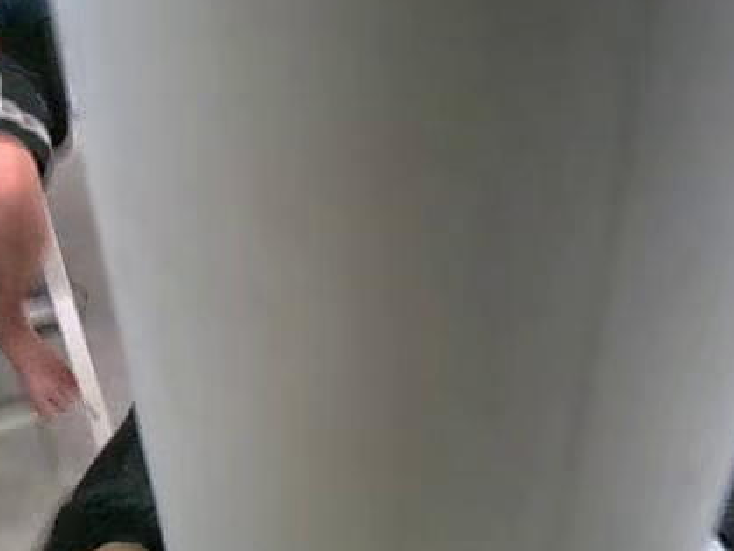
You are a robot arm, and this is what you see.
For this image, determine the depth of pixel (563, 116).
around 43mm
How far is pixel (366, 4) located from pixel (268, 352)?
around 24mm
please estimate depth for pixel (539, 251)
around 46mm
